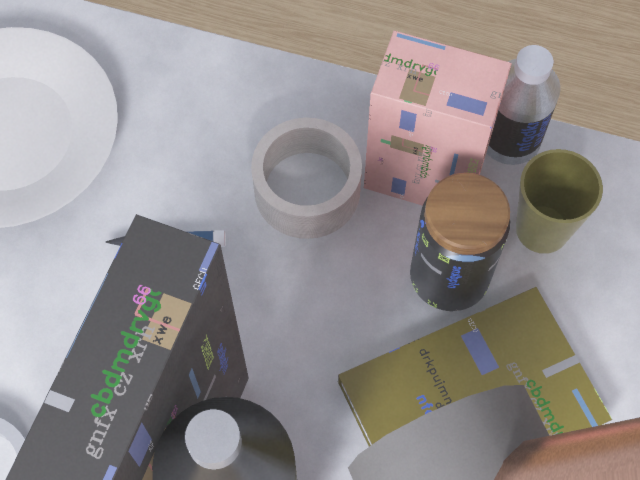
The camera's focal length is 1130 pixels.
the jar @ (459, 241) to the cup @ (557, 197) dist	0.18 m.
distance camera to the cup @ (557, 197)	1.00 m.
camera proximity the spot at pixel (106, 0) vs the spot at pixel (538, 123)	The spot at pixel (538, 123).
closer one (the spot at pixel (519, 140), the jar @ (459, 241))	The jar @ (459, 241).
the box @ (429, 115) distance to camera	0.88 m.
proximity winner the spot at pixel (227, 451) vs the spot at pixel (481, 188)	The spot at pixel (227, 451).
